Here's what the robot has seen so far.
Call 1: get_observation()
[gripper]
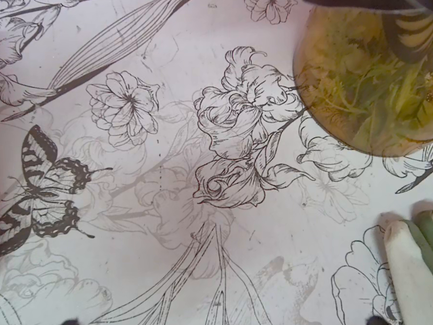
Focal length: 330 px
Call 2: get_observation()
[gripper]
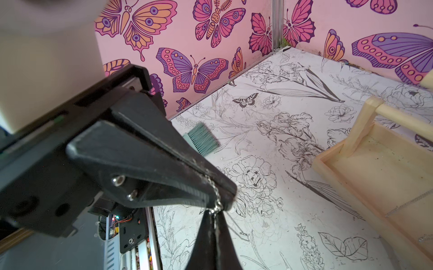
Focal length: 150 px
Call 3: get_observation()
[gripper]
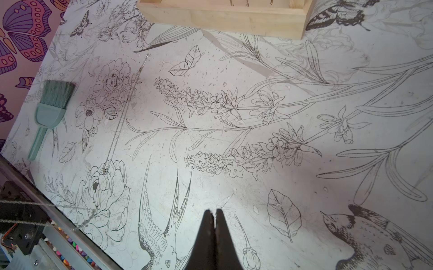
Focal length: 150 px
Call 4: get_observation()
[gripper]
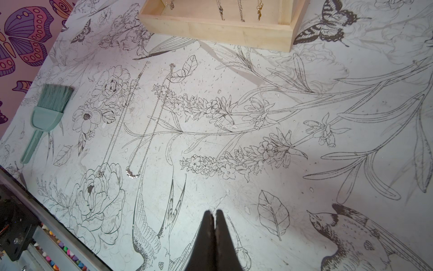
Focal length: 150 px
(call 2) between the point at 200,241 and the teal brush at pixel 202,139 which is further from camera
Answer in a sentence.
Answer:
That's the teal brush at pixel 202,139.
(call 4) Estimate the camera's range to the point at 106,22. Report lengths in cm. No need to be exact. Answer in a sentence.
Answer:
It's about 42cm away.
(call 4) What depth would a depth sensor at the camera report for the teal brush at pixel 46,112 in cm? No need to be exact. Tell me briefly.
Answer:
Roughly 38cm from the viewpoint.
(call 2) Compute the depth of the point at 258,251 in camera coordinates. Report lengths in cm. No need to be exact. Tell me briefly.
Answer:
Close to 28cm.
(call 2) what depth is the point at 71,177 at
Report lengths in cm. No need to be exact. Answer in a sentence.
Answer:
It's roughly 7cm from the lens.
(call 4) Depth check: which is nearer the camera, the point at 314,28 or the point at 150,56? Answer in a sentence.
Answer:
The point at 314,28 is closer.
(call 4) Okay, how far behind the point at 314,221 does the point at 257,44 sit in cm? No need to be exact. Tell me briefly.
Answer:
Close to 7cm.
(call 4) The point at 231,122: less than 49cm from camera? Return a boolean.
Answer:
true
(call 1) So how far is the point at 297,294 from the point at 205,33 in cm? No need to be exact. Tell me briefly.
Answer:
Estimated: 22cm.
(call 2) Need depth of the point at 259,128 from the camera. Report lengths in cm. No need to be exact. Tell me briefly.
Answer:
45cm.
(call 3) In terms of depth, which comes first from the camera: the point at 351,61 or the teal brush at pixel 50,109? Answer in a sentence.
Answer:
It looks like the point at 351,61 is nearer.
